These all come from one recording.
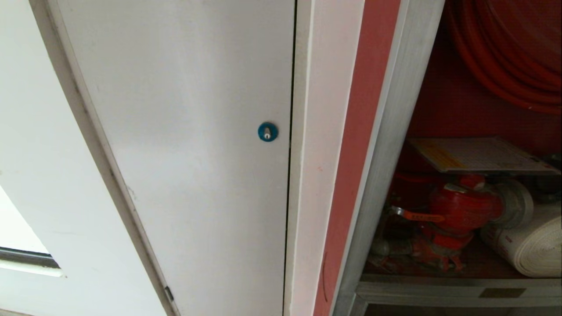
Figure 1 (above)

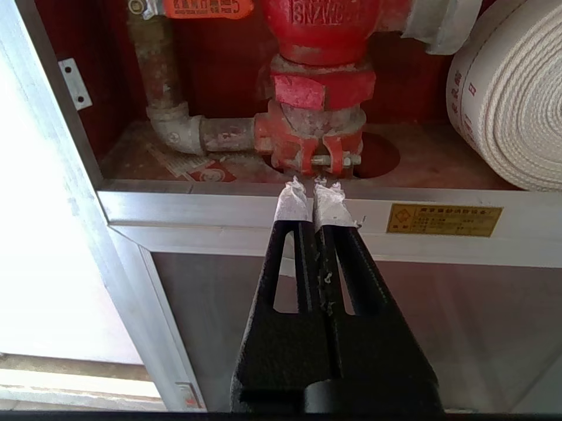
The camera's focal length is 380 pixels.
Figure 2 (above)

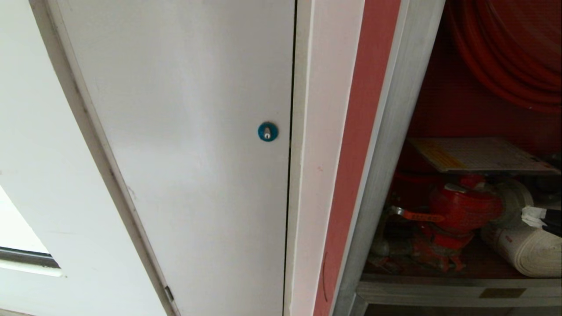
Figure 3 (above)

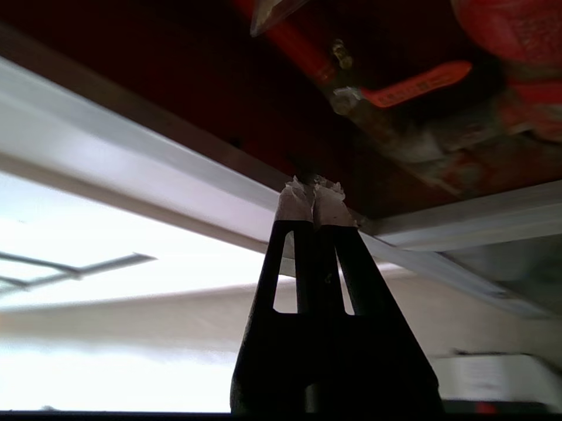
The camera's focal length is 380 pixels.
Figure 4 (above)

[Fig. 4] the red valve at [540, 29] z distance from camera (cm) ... 18.9
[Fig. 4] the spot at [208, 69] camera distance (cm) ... 32.1
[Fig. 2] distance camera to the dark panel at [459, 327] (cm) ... 43.6
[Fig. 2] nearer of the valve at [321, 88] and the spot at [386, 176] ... valve at [321, 88]
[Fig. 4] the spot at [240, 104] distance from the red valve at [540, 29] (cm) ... 22.4
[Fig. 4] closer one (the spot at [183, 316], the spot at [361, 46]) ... spot at [361, 46]
